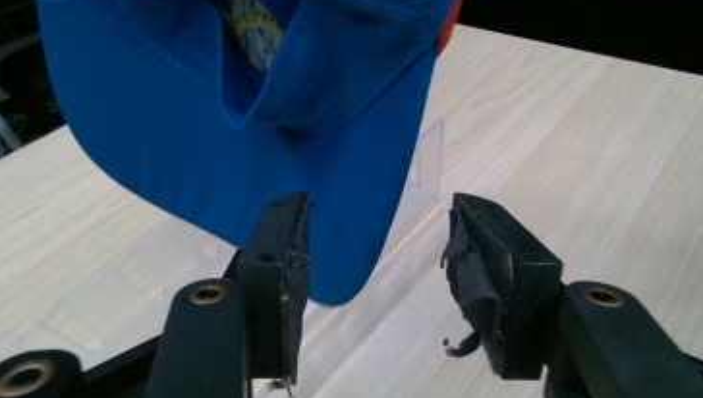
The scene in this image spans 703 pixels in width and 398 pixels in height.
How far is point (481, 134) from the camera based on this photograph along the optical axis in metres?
0.35

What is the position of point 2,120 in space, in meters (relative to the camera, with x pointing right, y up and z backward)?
(-1.085, 0.244, -1.275)

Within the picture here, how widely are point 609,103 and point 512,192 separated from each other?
5.69 inches

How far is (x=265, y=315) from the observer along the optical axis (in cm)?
7.5

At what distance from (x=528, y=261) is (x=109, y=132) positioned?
0.16 m

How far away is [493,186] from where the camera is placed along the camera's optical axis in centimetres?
30.4

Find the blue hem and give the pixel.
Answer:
(342,265)

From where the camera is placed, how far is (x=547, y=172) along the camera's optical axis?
0.31 m

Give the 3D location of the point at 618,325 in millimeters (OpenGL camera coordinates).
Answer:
(40, -19, -62)

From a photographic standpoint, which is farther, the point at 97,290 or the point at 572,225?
the point at 572,225

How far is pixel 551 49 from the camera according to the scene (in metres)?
0.43

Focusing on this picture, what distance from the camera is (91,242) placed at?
1.016ft

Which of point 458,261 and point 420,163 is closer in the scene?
point 458,261

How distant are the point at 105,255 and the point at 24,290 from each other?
0.06 m

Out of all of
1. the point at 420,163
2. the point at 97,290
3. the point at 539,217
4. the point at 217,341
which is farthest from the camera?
the point at 539,217

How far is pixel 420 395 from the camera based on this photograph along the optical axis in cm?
20.9

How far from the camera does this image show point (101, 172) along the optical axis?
36.9 centimetres

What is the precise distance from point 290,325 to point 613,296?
0.06m
